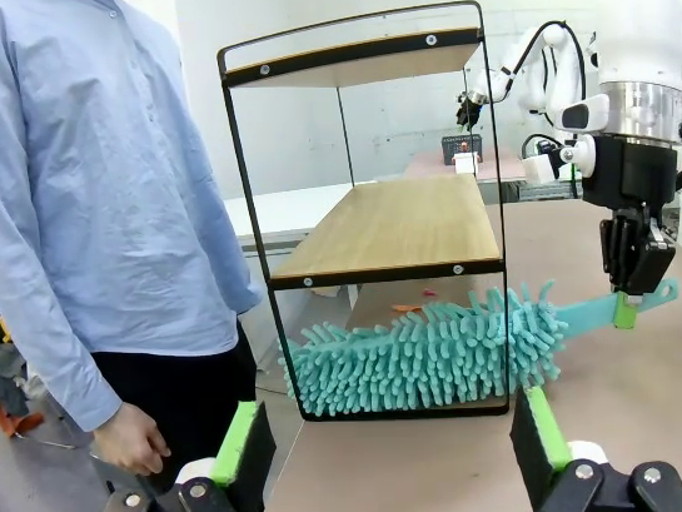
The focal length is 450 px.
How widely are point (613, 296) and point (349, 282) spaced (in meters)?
0.244

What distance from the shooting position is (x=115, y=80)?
1.741 feet

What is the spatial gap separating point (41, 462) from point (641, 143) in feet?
7.288

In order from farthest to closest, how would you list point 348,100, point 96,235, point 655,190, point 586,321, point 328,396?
1. point 348,100
2. point 96,235
3. point 328,396
4. point 586,321
5. point 655,190

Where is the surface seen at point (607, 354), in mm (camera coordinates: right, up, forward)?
(298, -108, 435)

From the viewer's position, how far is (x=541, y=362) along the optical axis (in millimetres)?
361

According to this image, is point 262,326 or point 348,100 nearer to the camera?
point 262,326

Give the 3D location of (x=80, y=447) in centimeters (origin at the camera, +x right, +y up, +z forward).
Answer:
(-115.5, -81.3, 162.5)

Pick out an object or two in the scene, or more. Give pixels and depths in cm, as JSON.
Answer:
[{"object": "duster", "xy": [424, 352], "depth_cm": 38.5}]

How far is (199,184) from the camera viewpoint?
69.8 cm

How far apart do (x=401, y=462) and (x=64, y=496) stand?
5.450 feet

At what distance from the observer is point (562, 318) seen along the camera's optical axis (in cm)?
36.6

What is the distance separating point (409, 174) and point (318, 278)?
77.57 inches

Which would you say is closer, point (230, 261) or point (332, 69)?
point (332, 69)

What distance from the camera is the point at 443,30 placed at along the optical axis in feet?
0.958

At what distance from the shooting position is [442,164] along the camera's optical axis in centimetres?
230.5

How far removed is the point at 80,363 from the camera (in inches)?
18.08

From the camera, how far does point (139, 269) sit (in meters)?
0.560
